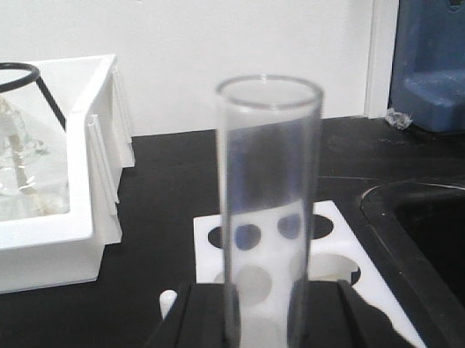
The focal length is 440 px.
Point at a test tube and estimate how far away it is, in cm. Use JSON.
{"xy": [268, 135], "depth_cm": 8.1}
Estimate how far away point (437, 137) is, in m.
0.498
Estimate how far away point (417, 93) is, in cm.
50.0
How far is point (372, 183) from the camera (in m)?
0.421
